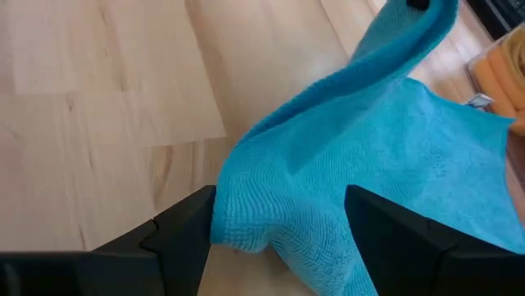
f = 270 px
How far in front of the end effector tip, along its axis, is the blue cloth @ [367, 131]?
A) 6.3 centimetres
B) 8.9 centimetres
B)

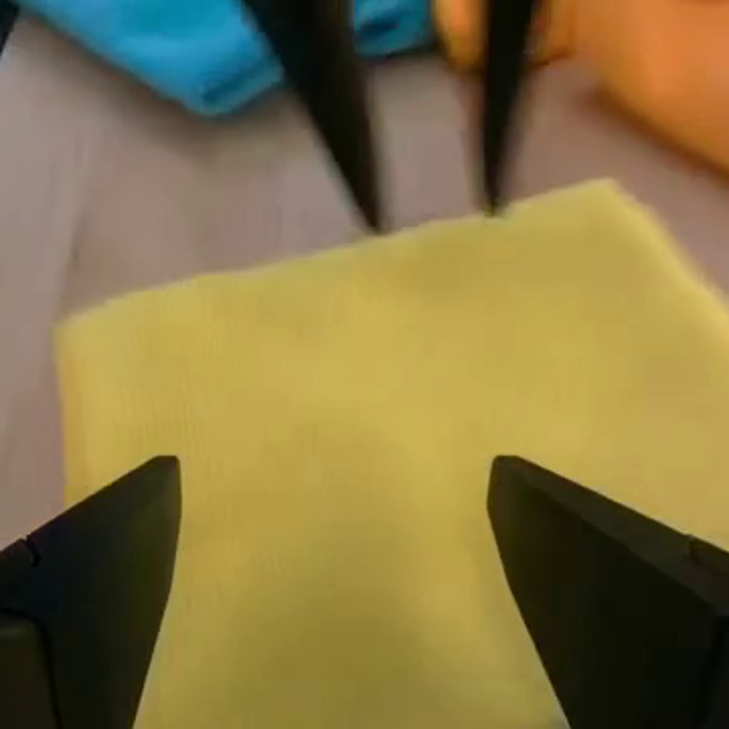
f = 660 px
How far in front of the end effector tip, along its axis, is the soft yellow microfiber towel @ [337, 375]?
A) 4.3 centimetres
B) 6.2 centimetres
B)

